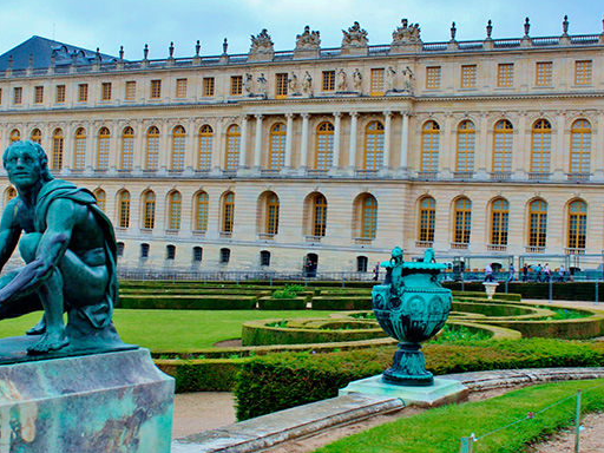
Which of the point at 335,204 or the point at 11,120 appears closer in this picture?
the point at 335,204

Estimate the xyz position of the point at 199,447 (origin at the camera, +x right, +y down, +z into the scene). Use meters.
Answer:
(-0.93, 2.01, 7.09)

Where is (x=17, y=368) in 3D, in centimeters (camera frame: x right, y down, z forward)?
(-184, 92, 502)

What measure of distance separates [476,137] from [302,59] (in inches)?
527

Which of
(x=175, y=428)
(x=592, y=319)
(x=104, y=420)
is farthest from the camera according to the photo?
(x=592, y=319)

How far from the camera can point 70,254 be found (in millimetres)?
5720

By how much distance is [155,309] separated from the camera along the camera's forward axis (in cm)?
2825

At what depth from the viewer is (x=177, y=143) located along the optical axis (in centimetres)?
6061

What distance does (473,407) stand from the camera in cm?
934

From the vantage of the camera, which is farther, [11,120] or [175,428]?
[11,120]

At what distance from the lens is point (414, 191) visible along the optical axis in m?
53.0

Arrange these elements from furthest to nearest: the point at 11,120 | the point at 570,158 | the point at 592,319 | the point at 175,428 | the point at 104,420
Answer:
the point at 11,120 → the point at 570,158 → the point at 592,319 → the point at 175,428 → the point at 104,420

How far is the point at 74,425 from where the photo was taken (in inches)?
205

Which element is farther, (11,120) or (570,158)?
(11,120)

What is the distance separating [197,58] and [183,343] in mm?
44281

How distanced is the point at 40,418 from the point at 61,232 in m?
1.31

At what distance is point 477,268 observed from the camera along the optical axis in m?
50.0

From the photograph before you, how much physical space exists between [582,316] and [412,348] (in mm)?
15449

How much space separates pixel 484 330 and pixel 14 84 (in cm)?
5788

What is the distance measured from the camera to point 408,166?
5268 centimetres

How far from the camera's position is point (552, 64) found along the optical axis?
49984mm

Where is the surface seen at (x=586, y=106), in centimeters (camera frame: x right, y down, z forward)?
(1788, -751, 4928)

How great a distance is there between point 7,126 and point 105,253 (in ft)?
214
